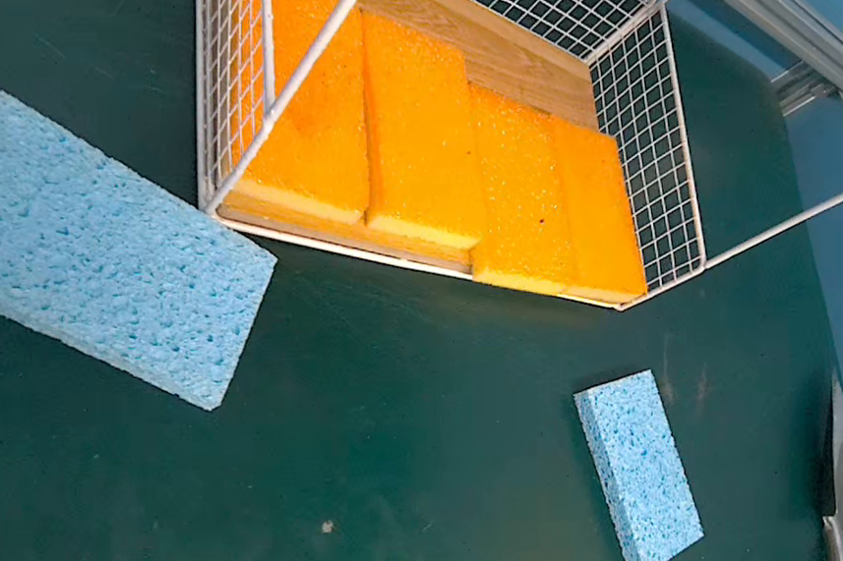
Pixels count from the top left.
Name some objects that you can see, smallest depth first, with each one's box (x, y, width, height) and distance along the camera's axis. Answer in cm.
orange sponge: [364, 14, 121, 237], 35.2 cm
orange sponge: [470, 87, 106, 207], 38.9 cm
orange sponge: [549, 118, 99, 185], 44.0 cm

